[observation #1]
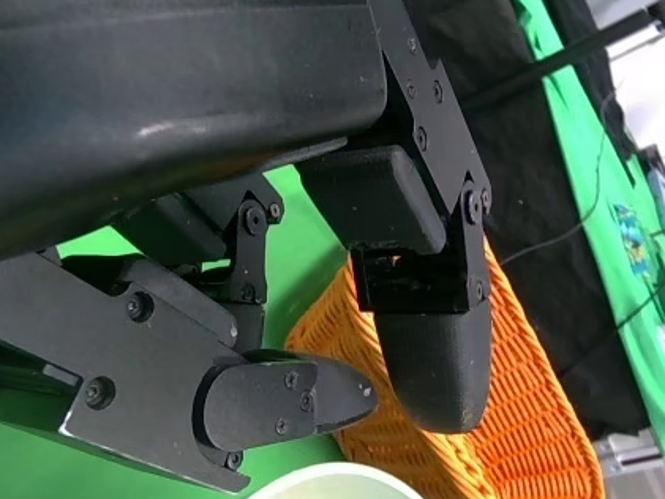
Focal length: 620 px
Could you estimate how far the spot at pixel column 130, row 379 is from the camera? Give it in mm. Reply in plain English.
From the lens, the spot at pixel column 130, row 379 is about 87 mm away.

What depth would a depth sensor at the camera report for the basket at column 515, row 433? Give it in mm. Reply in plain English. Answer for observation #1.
The photo places the basket at column 515, row 433 at a depth of 481 mm.

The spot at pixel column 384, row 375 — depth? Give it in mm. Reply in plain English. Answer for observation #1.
The spot at pixel column 384, row 375 lies at roughly 295 mm from the camera.

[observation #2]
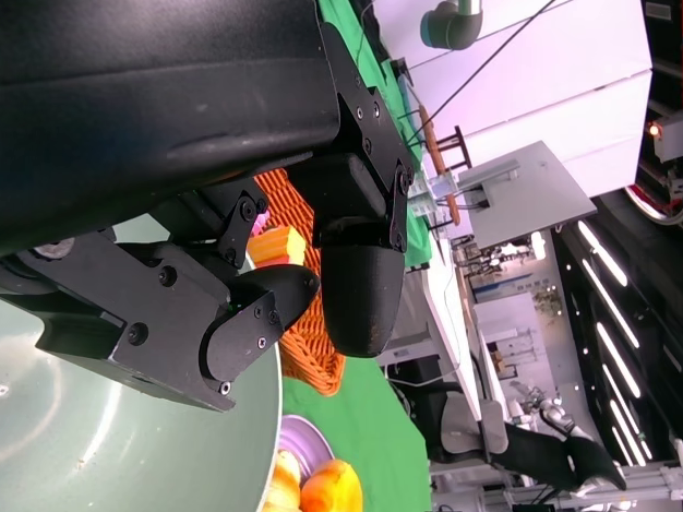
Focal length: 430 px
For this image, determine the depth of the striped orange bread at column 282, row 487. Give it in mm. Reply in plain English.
The estimated depth of the striped orange bread at column 282, row 487 from the camera is 316 mm.

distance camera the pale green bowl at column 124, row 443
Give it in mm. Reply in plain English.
Seen from the camera, the pale green bowl at column 124, row 443 lies at a depth of 248 mm.

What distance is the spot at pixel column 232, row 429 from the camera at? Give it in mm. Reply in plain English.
Looking through the camera, the spot at pixel column 232, row 429 is about 255 mm away.

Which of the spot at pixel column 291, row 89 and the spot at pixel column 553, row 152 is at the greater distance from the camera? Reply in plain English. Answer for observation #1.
Of the spot at pixel column 291, row 89 and the spot at pixel column 553, row 152, the more distant from the viewpoint is the spot at pixel column 553, row 152.

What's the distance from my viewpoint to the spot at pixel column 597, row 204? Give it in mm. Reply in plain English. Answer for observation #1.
The spot at pixel column 597, row 204 appears at a camera distance of 923 mm.

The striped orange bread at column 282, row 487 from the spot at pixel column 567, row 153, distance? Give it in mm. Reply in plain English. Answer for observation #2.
distance from the striped orange bread at column 282, row 487 to the spot at pixel column 567, row 153 is roughly 2399 mm

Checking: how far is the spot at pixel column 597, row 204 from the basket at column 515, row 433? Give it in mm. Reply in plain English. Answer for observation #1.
The estimated distance from the basket at column 515, row 433 to the spot at pixel column 597, row 204 is 558 mm.

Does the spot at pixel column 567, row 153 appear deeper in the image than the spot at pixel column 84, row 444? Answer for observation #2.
Yes

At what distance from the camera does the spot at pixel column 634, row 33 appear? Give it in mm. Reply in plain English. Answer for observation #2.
Looking through the camera, the spot at pixel column 634, row 33 is about 1778 mm away.

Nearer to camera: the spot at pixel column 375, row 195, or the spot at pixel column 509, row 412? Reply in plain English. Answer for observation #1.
Looking at the spot at pixel column 375, row 195 and the spot at pixel column 509, row 412, what sits nearer the lens is the spot at pixel column 375, row 195.

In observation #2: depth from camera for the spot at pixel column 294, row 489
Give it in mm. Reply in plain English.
The distance between the lens and the spot at pixel column 294, row 489 is 329 mm.

